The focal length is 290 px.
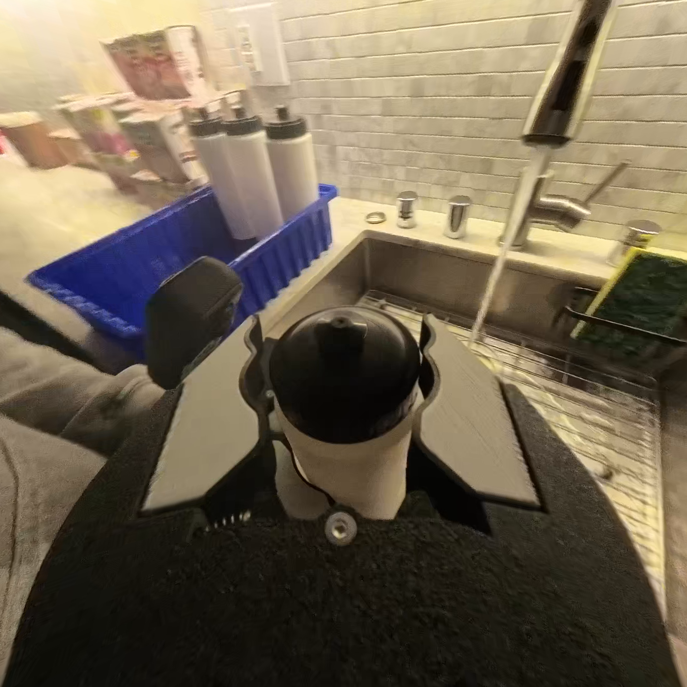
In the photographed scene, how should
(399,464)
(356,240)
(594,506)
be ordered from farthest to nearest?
(356,240)
(399,464)
(594,506)

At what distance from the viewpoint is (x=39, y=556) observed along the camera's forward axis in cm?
9.7

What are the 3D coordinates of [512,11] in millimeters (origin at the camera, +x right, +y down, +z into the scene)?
(232, -455, 395)

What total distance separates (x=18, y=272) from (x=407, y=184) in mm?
866

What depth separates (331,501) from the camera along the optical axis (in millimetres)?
165

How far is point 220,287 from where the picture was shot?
0.137 meters

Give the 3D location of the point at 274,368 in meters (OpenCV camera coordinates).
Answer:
(-0.028, 0.010, 0.119)

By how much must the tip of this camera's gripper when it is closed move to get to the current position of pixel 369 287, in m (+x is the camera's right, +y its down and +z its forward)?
(0.064, -0.126, 0.572)

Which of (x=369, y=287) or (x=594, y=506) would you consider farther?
(x=369, y=287)

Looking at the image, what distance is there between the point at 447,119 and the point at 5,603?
700 millimetres

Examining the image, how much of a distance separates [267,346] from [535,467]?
0.606ft

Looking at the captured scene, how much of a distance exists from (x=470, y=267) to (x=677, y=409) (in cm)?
37.0

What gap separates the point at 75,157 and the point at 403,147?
1362 mm

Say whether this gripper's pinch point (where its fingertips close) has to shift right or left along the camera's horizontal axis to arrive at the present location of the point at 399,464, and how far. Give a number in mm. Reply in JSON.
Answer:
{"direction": "right", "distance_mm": 29}

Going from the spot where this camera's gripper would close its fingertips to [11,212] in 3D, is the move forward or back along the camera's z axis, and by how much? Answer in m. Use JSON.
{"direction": "forward", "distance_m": 0.731}

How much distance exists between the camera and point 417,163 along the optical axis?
23.15 inches

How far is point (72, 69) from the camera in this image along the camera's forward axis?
3.056 ft

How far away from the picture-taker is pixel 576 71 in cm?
21.5

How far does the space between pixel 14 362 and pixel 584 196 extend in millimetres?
735

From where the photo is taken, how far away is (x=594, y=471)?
1.379 ft

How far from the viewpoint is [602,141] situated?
433 mm

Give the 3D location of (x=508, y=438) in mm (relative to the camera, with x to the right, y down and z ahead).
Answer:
(42, 24, 73)

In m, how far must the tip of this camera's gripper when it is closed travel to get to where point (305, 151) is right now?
0.406

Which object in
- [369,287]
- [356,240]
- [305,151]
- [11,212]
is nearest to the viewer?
[305,151]

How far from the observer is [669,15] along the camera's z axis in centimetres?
33.7

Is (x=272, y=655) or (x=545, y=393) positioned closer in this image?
(x=272, y=655)
